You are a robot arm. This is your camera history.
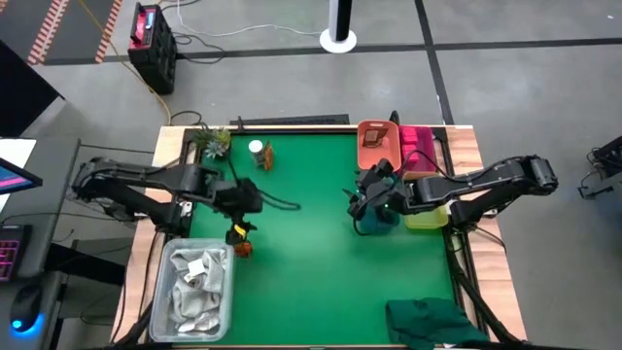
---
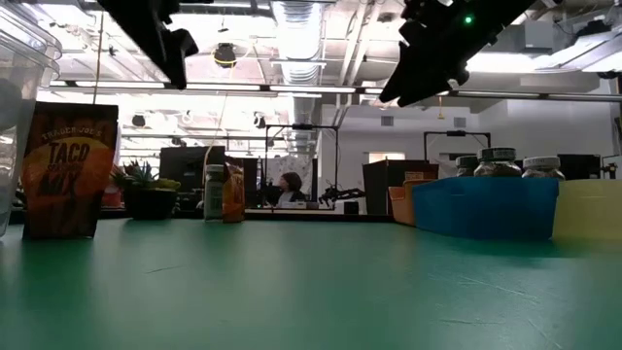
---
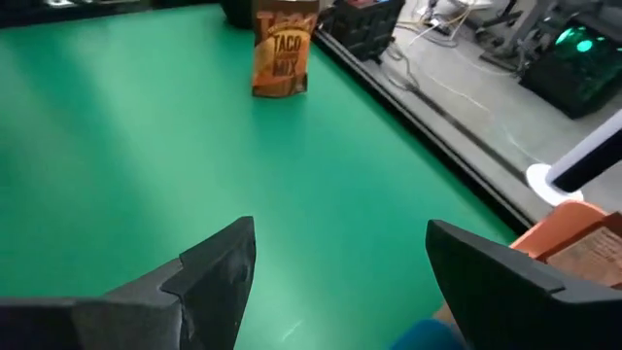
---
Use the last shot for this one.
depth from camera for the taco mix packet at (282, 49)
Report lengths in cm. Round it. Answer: 38
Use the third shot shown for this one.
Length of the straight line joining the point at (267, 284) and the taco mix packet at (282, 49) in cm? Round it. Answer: 26
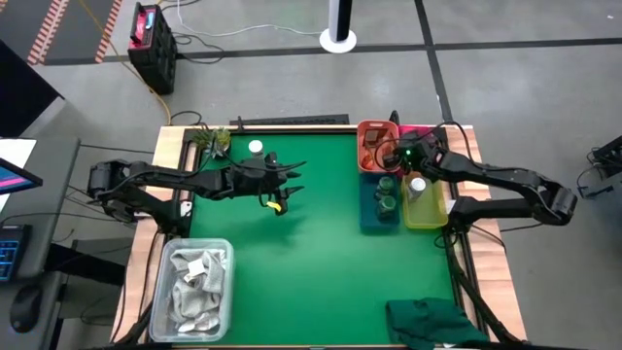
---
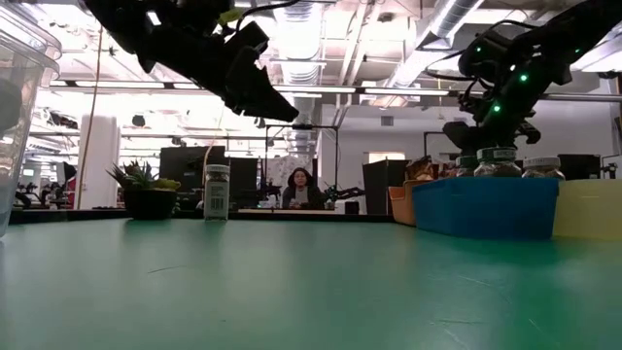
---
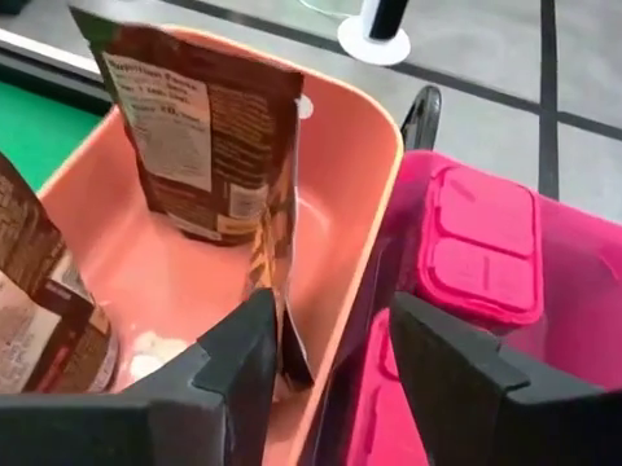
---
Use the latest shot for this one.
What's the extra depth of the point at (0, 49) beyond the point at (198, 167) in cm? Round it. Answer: 8
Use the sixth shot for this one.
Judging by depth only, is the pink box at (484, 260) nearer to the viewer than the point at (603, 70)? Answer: Yes.
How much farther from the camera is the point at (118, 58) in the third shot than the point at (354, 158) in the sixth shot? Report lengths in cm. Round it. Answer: 20
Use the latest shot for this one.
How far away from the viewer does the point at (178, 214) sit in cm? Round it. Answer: 22
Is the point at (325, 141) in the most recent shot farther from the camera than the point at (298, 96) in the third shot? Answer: No.
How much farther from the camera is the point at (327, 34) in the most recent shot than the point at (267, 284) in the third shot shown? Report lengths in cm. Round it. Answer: 157
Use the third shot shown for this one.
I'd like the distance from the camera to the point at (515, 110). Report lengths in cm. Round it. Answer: 225
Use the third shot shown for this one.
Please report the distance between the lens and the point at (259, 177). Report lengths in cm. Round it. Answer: 35
